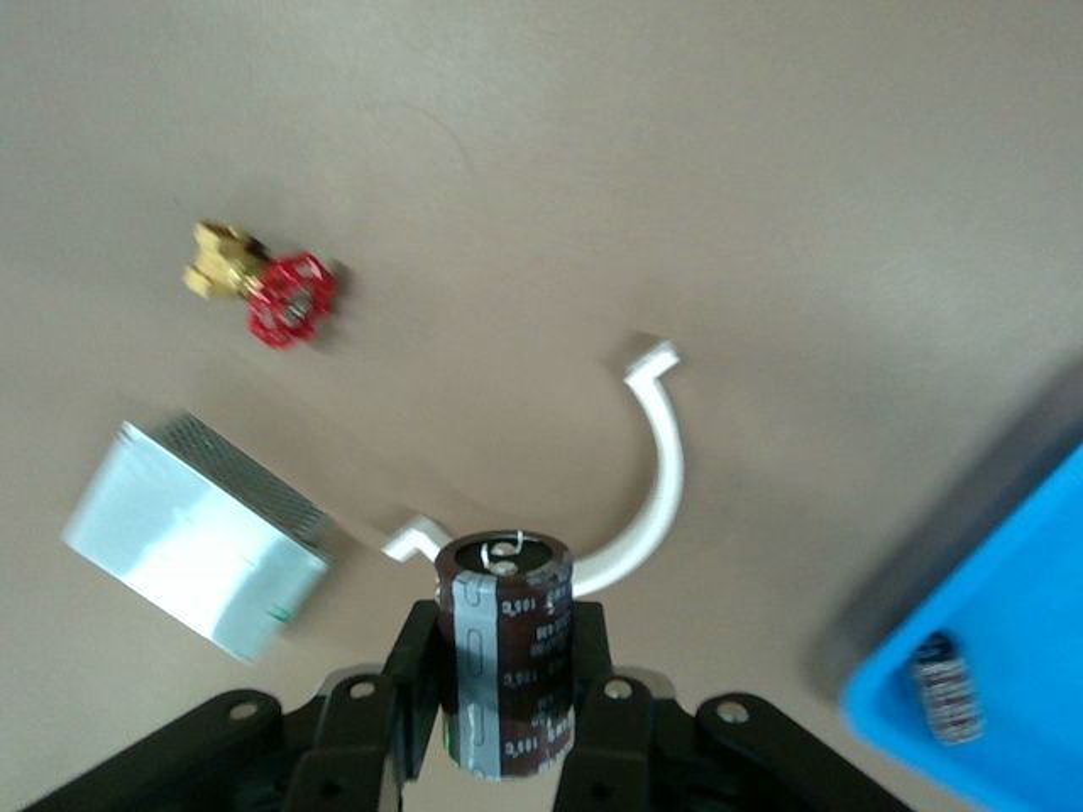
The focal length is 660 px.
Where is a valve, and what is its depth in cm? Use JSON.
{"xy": [273, 293], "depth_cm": 31.6}
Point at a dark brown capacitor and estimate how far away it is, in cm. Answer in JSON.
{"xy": [505, 596], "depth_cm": 12.6}
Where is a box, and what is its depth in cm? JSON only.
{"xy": [195, 564], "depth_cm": 37.9}
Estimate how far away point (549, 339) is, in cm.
35.5
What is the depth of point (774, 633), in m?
0.400
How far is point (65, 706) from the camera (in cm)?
47.7
